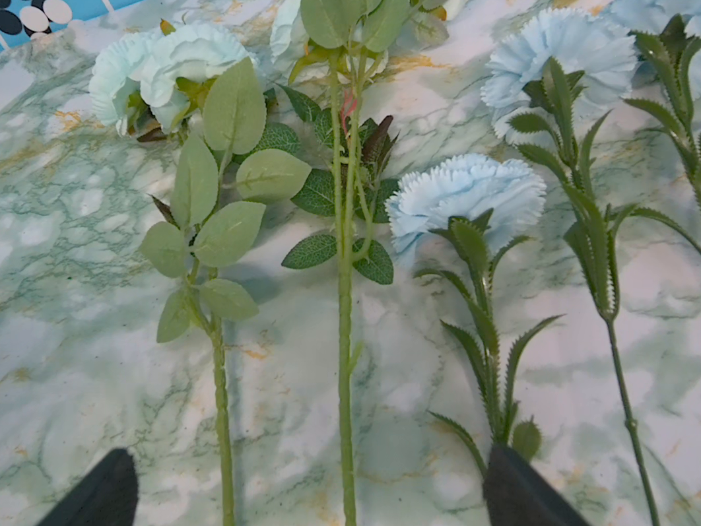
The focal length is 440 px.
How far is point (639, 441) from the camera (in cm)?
16.5
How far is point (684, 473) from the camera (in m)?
0.17
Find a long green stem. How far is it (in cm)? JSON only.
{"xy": [632, 426], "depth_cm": 16.3}
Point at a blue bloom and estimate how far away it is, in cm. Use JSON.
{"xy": [469, 184], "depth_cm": 19.4}
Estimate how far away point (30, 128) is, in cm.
38.1
